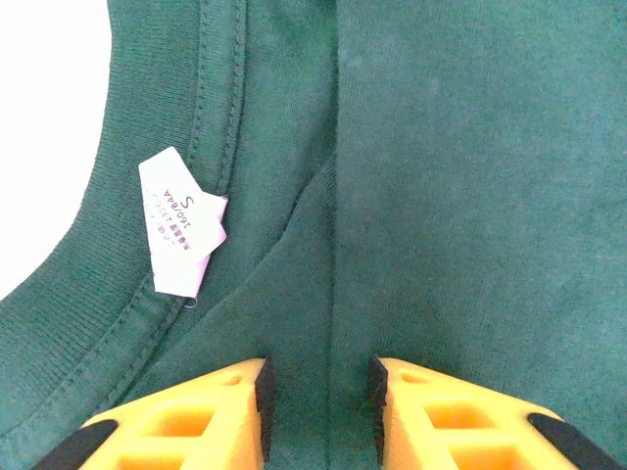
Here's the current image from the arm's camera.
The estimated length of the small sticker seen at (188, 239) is 32 millimetres.
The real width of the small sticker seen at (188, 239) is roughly 17 millimetres.
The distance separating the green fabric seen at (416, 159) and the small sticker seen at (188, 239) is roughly 54 millimetres.
